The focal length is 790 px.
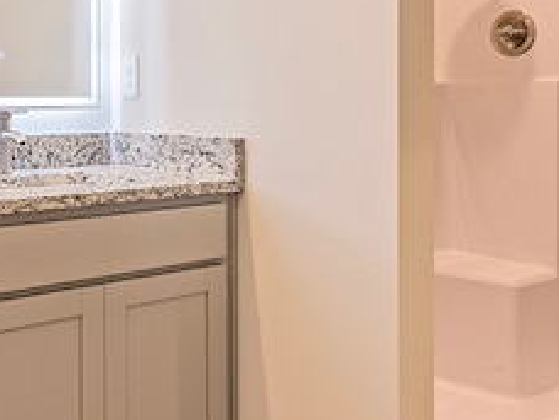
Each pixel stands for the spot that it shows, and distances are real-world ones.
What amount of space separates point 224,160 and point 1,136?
1.99 ft

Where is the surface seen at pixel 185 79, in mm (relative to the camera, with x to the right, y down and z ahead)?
(-260, -353, 2108)

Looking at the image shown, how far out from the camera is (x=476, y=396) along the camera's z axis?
9.42 ft

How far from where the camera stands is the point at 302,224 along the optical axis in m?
1.84

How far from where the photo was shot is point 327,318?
5.94ft

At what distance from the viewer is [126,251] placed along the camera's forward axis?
5.74 feet

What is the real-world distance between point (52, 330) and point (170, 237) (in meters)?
0.36

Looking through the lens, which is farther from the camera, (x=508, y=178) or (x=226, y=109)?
(x=508, y=178)

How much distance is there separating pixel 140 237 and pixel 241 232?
0.30 m

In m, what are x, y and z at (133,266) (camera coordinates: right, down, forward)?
(-0.33, 0.13, 1.77)

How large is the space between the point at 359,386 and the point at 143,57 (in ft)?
3.63

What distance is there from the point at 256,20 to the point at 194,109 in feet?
1.06

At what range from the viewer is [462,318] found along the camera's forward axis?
2.98 metres

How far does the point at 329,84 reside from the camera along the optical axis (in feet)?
5.71

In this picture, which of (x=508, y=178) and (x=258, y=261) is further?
(x=508, y=178)

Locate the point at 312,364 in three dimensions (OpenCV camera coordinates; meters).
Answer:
(0.06, 0.34, 1.85)

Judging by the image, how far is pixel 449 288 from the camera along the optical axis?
9.80 feet

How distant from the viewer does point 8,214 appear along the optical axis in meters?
1.53

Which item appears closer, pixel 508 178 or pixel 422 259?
pixel 422 259

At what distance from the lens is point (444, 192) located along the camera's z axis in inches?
130

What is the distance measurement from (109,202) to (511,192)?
186 cm
